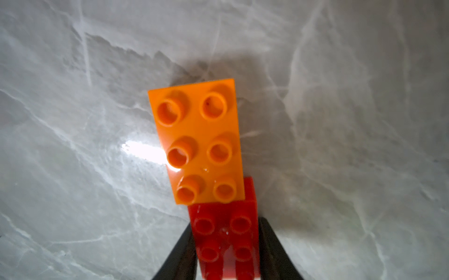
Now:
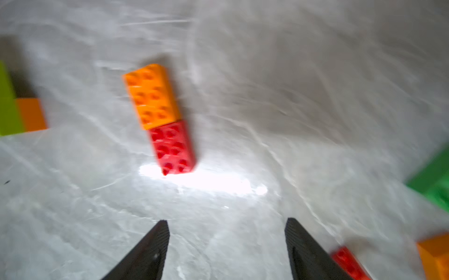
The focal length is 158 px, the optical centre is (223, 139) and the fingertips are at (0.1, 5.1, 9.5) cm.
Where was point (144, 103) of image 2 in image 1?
[191, 160]
